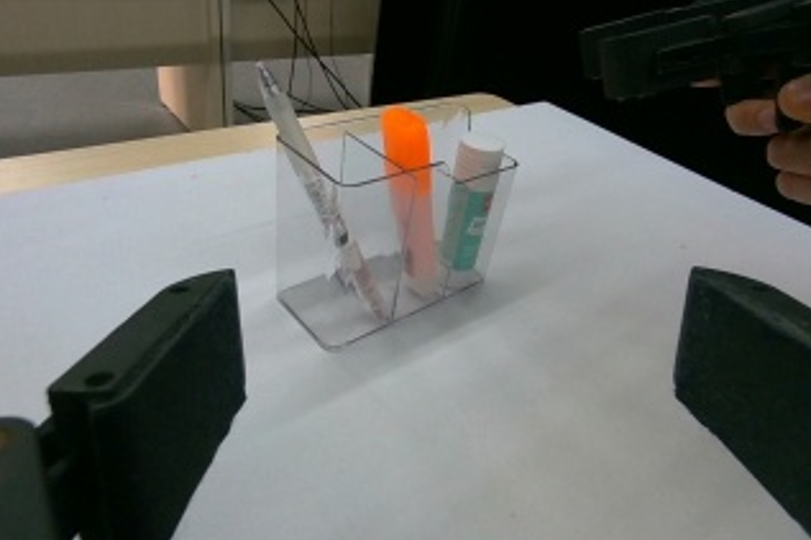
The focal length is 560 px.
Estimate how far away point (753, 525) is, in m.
0.249
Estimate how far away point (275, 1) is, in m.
1.624
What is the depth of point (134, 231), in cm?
36.2
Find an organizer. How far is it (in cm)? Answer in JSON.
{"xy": [351, 290], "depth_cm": 28.0}
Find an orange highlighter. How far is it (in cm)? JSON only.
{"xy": [408, 144], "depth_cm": 26.7}
